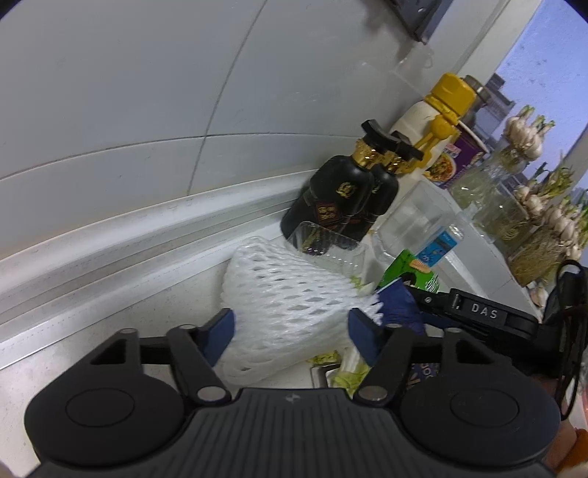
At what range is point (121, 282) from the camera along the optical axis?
16.2cm

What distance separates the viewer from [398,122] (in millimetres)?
294

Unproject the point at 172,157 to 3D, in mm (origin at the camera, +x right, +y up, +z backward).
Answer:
(-74, 53, -141)

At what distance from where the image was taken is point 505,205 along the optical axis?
0.338 meters

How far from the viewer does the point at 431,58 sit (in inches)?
10.00

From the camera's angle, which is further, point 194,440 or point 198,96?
point 198,96

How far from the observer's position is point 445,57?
276 mm

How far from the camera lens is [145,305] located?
0.558 ft

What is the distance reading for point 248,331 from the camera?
0.142 metres

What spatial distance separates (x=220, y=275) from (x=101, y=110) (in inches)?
6.42

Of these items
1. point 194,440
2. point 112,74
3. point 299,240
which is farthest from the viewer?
point 299,240

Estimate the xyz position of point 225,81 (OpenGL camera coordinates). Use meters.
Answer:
(-0.040, 0.092, -0.125)

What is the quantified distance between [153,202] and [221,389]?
0.138 meters

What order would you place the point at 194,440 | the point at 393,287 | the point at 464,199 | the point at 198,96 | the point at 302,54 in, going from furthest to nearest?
1. the point at 464,199
2. the point at 393,287
3. the point at 302,54
4. the point at 198,96
5. the point at 194,440

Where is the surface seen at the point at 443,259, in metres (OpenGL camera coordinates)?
(0.228, -0.019, -0.371)

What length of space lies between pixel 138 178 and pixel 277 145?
0.118 meters

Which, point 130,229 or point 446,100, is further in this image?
point 446,100

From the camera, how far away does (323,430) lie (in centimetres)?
4.7

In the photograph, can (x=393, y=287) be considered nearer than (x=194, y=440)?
No

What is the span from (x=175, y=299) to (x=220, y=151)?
114 mm

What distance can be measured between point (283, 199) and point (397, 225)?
0.193 metres

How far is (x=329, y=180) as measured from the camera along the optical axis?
24.8cm

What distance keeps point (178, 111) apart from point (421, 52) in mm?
286
